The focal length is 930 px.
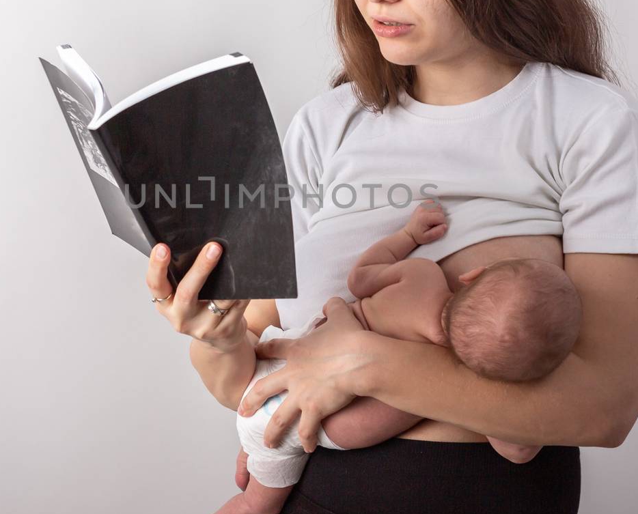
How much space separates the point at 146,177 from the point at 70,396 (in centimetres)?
132

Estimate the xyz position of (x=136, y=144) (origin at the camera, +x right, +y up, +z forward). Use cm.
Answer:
(-21, 13, 104)

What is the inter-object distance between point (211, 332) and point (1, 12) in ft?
3.51

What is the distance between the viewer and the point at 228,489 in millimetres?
2406

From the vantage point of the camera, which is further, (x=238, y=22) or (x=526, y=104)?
(x=238, y=22)

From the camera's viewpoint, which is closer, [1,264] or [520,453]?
[520,453]

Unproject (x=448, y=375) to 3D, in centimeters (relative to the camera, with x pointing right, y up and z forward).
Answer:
(17, -15, 123)

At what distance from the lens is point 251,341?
144 cm

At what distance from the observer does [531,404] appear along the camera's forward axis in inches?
46.9

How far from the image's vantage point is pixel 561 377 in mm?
1206

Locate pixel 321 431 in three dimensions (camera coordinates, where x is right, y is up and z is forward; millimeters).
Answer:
(3, -247, 1346)

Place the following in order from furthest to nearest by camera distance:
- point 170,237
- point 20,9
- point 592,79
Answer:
point 20,9 > point 592,79 > point 170,237

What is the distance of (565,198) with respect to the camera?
1.29m

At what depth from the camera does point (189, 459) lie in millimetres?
2367

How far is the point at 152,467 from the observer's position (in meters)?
2.36

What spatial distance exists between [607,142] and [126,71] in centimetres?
116

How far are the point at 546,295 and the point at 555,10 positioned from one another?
0.45 meters

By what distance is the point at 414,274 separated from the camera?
1.32 metres

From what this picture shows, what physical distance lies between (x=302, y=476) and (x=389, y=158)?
0.51 meters

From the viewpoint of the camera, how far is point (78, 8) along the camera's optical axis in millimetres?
1968

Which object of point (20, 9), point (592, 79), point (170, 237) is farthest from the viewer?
point (20, 9)

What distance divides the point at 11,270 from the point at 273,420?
3.43 ft

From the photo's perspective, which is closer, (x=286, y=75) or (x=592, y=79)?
(x=592, y=79)
